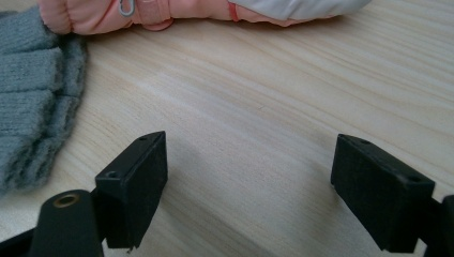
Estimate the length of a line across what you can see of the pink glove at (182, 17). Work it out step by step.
Real size ≈ 14.6 cm
Endpoints: (42, 17), (328, 17)
Size in pixels = 328 - 42 = 286 px
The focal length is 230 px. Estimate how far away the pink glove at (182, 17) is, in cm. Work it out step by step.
Depth = focal length * real size / size in pixels = 230 * 14.6 / 286 = 11.7 cm
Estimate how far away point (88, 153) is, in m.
0.109
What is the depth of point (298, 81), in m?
0.131
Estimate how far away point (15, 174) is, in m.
0.098
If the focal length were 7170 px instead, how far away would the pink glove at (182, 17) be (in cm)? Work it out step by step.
Depth = focal length * real size / size in pixels = 7170 * 14.6 / 286 = 366.0 cm
